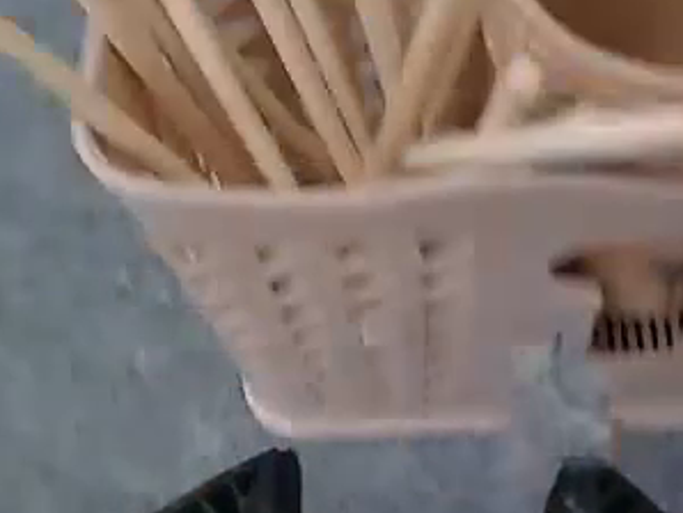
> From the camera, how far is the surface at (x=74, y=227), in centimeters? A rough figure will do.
~37 cm.
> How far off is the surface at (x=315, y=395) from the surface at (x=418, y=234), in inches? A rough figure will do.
~4 in.
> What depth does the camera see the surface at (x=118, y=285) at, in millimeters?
~359 mm.
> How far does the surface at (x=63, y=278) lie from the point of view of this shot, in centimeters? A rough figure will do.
~36 cm.
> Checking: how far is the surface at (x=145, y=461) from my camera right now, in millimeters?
~325 mm.
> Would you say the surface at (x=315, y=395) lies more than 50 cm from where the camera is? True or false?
False.
